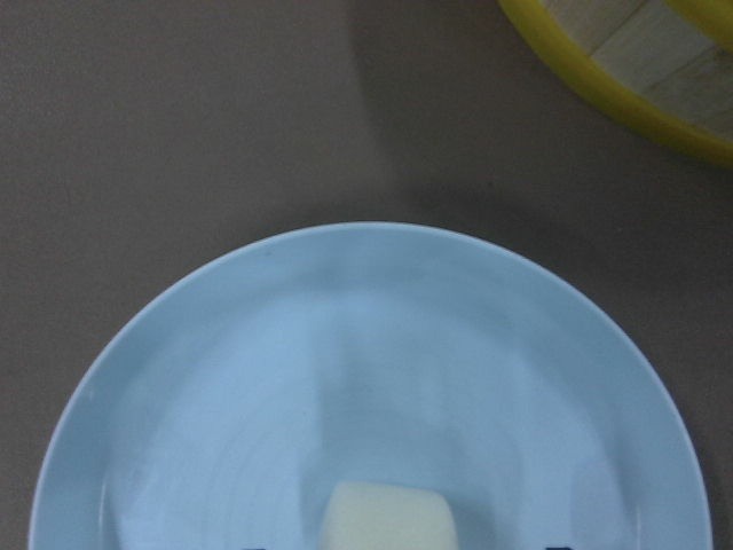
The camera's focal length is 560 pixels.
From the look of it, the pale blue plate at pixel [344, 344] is 19 centimetres from the camera.
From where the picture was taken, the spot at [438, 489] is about 19 centimetres away.
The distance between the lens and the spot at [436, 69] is 20 centimetres.
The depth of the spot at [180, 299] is 17 centimetres.
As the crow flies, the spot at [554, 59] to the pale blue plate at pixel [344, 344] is 12 centimetres.
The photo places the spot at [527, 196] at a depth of 20 centimetres.
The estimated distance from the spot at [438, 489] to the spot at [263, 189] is 12 centimetres.
